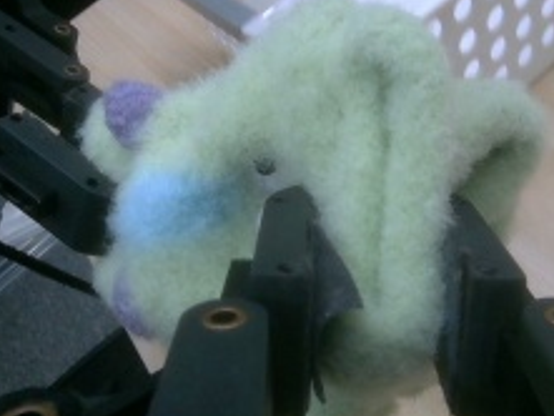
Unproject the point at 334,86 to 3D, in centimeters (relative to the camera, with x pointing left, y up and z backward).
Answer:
(-0.9, 1.9, -8.3)

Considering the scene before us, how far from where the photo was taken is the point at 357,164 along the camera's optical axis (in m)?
0.082

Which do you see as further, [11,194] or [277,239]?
[11,194]

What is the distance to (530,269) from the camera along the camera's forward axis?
0.198 meters

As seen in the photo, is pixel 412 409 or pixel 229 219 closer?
pixel 229 219

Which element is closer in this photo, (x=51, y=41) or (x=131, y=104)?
(x=131, y=104)

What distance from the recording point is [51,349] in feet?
3.880

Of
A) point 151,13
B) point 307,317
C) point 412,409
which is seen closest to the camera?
point 307,317

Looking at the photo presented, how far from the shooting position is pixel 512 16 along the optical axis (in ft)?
0.666

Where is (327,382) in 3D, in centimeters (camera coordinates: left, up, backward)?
(-0.8, -2.7, -8.6)

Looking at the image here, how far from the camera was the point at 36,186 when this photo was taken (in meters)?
0.139

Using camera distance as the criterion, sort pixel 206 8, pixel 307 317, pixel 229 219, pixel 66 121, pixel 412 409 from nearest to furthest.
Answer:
pixel 307 317
pixel 229 219
pixel 66 121
pixel 412 409
pixel 206 8

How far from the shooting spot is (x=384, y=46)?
0.077m

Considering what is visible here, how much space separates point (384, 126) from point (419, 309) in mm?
27

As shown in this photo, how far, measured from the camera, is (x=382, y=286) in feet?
0.262

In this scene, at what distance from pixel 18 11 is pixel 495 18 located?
16.8 centimetres

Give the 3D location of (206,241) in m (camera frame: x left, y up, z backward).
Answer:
(0.012, -0.006, -0.096)

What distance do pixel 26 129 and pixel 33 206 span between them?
0.77 inches

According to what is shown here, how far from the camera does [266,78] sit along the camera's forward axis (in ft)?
0.286

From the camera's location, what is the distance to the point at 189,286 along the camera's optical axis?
98 mm

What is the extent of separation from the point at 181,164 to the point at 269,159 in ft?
0.049

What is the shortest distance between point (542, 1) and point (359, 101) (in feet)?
0.562

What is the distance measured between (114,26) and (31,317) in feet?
3.232
